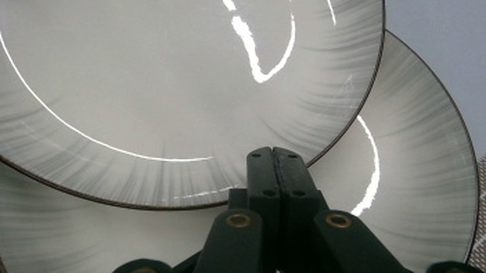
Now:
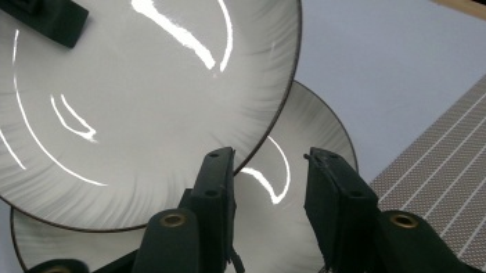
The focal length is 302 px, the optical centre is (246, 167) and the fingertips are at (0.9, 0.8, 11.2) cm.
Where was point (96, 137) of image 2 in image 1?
[107, 91]
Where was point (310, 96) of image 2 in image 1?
[405, 53]
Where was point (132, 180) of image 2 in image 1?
[158, 150]
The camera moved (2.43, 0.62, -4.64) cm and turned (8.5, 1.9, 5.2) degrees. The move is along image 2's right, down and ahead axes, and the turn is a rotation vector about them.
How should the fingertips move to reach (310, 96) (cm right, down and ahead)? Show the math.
In image 1: (405, 53)
Lens distortion: small
Without the rotation = (405, 53) rotated by (-8.5, -1.9, -5.2) degrees = (377, 91)
Shift in x = 377 - 310 = 67 px
Pixels from centre = 377 - 246 = 131 px
Depth = (focal length * move right - pixels from centre * move ahead) / shift = (302 * 2.43 - 131 * (-4.64)) / 67 = (733.86 - (-607.84)) / 67 = 1341.7 / 67 = 20.0 cm
Right of the camera = (x - centre x) * depth / focal length = (310 - 246) * 20.0 / 302 = 4.2 cm
Down from the camera = (y - centre y) * depth / focal length = (96 - 167) * 20.0 / 302 = -4.7 cm
From the fingertips = (right, down, depth) - fingertips = (4.2, -4.7, 20.0) - (0.9, 0.8, 11.2) = (3.3, -5.5, 8.8) cm
Between the fingers? no
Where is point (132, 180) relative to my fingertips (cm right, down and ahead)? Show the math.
In image 1: (158, 150)
Lens distortion: small
Without the rotation = (158, 150) rotated by (-8.5, -1.9, -5.2) degrees = (147, 204)
Shift in y = 204 - 180 = 24 px
Pixels from centre = 204 - 167 = 37 px
Depth = (focal length * move down - pixels from centre * move ahead) / shift = (302 * 0.62 - 37 * (-4.64)) / 24 = (187.24 - (-171.68)) / 24 = 358.92 / 24 = 15.0 cm
Right of the camera = (x - centre x) * depth / focal length = (132 - 246) * 15.0 / 302 = -5.7 cm
Down from the camera = (y - centre y) * depth / focal length = (180 - 167) * 15.0 / 302 = 0.6 cm
From the fingertips = (right, down, depth) - fingertips = (-5.7, 0.6, 15.0) - (0.9, 0.8, 11.2) = (-6.6, -0.2, 3.8) cm
Between the fingers? no
